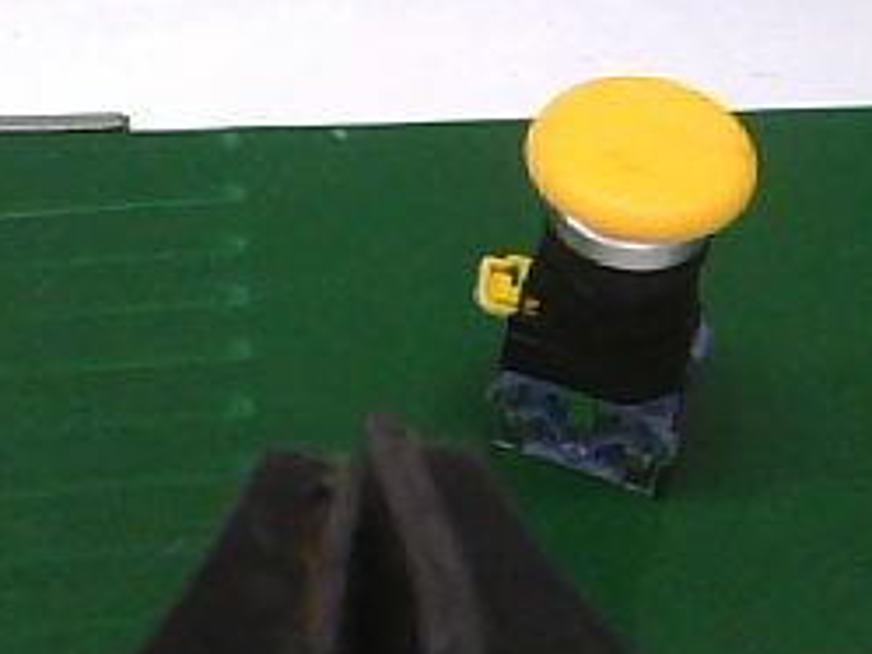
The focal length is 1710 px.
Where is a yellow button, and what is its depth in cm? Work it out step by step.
Location: (642, 159)
Endpoints: (527, 160), (754, 160)
Size in pixels = 754 - 527 = 227 px
True size ≈ 3.9 cm
Distance = focal length · true size / size in pixels = 1710 · 3.9 / 227 = 29.4 cm
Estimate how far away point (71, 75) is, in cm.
51.0
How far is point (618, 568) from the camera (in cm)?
31.1
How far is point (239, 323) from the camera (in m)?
0.353
